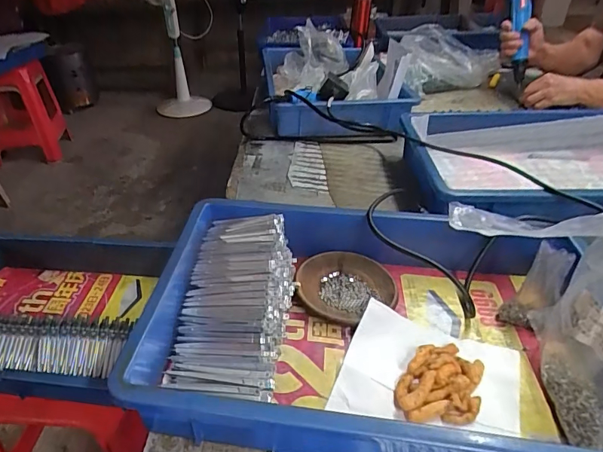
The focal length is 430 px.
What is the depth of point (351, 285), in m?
0.493
